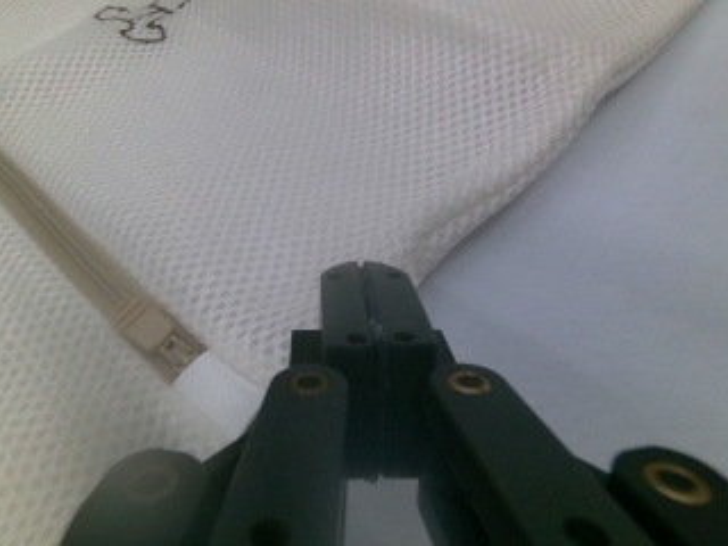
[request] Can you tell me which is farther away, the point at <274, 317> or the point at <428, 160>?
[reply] the point at <428, 160>
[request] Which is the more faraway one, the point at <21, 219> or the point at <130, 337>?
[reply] the point at <21, 219>
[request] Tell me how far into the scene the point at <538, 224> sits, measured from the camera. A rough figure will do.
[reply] about 16 cm
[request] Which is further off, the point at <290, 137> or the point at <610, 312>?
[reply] the point at <290, 137>
